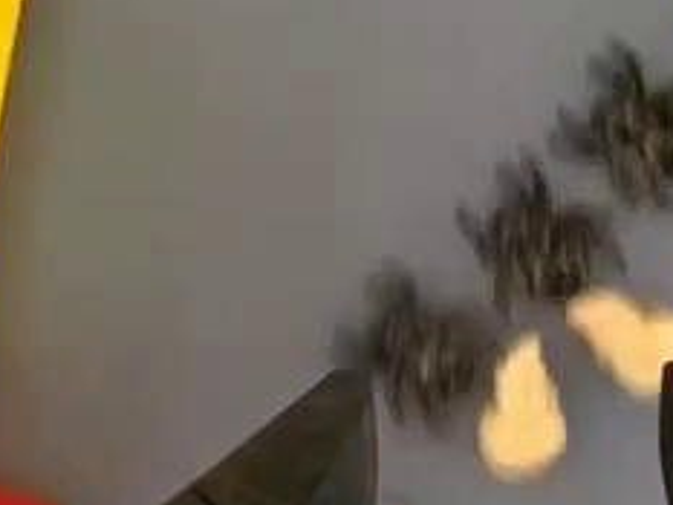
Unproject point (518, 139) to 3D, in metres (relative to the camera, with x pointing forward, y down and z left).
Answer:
(0.184, -0.022, -0.037)

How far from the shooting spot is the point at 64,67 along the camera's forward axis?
20.5cm

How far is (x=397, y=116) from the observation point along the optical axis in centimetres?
18.9

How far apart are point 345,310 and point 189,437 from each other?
0.042 m

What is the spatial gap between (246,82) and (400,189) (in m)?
0.039

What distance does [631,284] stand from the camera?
0.178 metres

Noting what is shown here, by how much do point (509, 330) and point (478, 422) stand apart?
1.9 centimetres

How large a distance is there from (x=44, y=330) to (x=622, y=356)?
120mm

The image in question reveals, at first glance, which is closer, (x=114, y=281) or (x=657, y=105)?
(x=657, y=105)

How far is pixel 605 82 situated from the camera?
0.593 ft

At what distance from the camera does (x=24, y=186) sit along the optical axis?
20.6cm

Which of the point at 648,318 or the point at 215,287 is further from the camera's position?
the point at 215,287

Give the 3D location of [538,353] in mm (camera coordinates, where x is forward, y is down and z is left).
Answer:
(175, 19, -39)

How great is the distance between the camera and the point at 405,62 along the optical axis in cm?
18.9

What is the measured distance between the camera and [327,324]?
0.192 m

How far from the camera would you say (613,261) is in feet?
0.586

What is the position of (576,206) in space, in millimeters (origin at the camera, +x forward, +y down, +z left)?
(180, -9, -47)

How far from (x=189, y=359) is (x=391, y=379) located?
0.043m

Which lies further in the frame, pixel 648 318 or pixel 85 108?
pixel 85 108

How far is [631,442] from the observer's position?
178mm

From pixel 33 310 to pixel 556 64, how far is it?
0.120 meters
